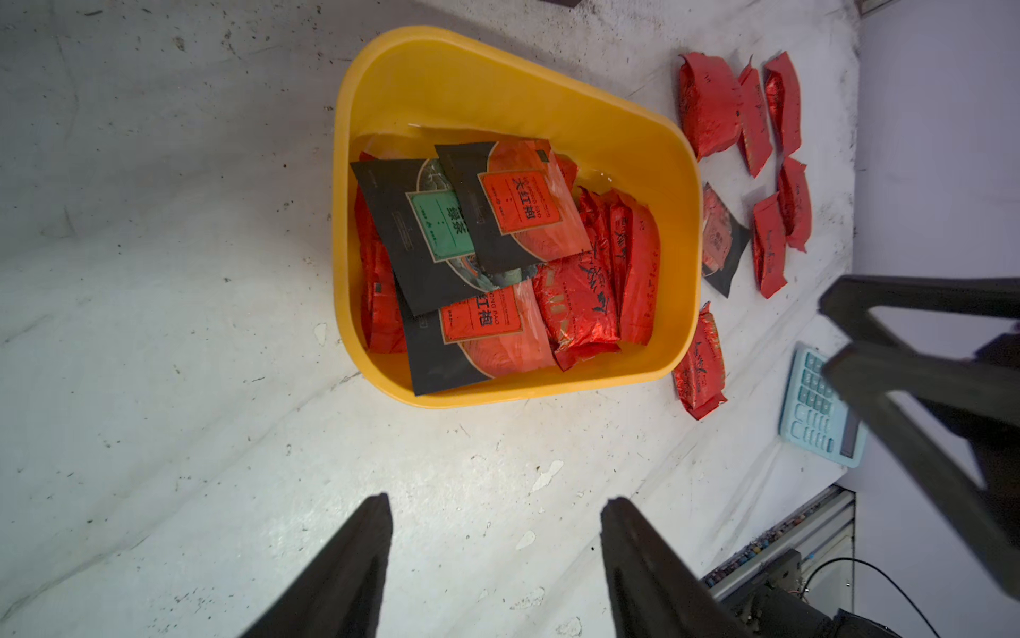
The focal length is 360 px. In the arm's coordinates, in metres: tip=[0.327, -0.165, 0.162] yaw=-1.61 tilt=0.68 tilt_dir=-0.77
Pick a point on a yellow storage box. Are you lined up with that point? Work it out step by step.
Yellow storage box: pixel (497, 72)
Spot straight below the gripper: (391, 405)
Error right in the picture ≈ 0.038 m
Error up in the picture ≈ 0.167 m
Picture right, in the arm's axes = (cos(yaw), sin(yaw)) = (cos(-1.61), sin(-1.61)) = (-0.039, -0.999)
Picture up, in the arm's axes = (-sin(yaw), cos(yaw)) = (0.999, -0.039)
Move = error right · picture right + error up · picture up = 0.038 · (-0.039, -0.999) + 0.167 · (0.999, -0.039) = (0.165, -0.044) m
Target = tip + move = (0.327, -0.165) + (0.165, -0.044) = (0.492, -0.209) m
Length of the move = √(0.165² + (-0.044)²) = 0.171 m
Lined up (within 0.02 m)? 0.171 ≥ 0.02, so no
